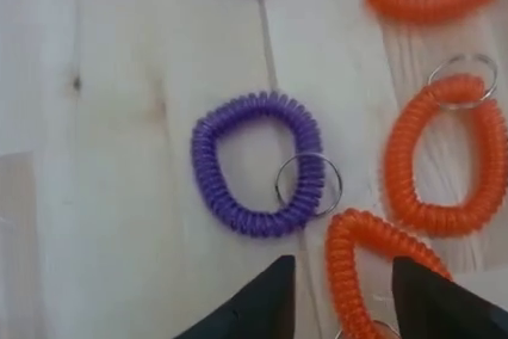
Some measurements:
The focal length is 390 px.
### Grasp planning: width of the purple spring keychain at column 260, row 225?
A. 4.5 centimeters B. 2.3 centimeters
A. 4.5 centimeters

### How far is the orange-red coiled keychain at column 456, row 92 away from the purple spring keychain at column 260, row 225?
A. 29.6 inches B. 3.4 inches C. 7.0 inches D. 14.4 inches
B. 3.4 inches

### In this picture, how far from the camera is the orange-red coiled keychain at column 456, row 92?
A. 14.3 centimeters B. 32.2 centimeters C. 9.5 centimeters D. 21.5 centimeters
A. 14.3 centimeters

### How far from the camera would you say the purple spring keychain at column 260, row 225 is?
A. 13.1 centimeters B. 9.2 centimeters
A. 13.1 centimeters

